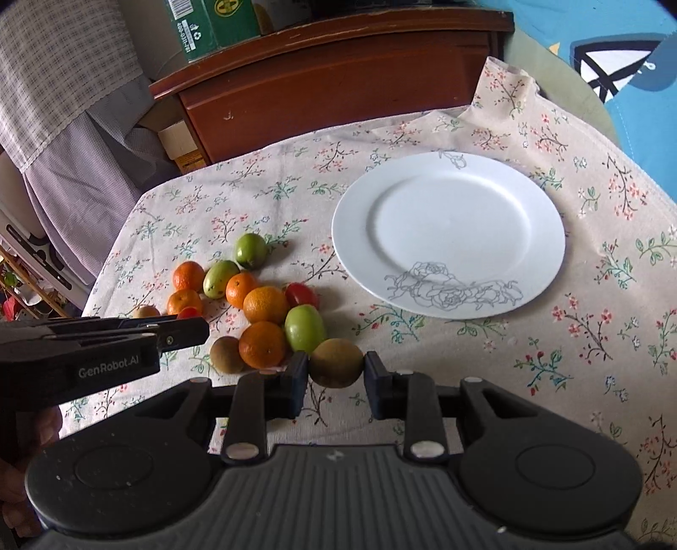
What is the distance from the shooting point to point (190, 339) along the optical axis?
161 millimetres

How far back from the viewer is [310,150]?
37.3cm

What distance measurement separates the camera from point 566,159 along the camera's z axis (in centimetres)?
23.3

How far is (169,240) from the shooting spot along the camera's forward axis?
13.81 inches

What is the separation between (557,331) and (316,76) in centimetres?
38.6

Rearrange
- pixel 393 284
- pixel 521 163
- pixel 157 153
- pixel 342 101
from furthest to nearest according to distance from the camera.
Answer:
pixel 157 153
pixel 342 101
pixel 521 163
pixel 393 284

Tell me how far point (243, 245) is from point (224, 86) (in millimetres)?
253

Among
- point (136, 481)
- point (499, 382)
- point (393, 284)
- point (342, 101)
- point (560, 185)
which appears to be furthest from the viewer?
point (342, 101)

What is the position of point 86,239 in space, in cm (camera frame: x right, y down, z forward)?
(-55.2, -10.1, 53.8)

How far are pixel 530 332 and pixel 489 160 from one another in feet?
0.63

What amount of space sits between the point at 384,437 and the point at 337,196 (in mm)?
237

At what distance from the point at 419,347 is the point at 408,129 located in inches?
12.13

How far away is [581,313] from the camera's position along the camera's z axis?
0.591 feet

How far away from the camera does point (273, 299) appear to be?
0.22 m

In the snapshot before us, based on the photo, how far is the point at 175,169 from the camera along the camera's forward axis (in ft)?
1.96

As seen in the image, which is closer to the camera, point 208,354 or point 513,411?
point 513,411

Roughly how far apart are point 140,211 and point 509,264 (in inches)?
19.21

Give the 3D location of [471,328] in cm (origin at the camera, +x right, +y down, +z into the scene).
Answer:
(9.3, 3.0, 19.9)

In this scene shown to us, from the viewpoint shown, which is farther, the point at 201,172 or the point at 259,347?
the point at 201,172

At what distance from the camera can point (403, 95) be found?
36.1 centimetres

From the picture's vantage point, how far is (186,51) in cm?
29.4

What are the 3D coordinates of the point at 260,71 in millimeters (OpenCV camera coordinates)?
(-95, -275, 332)
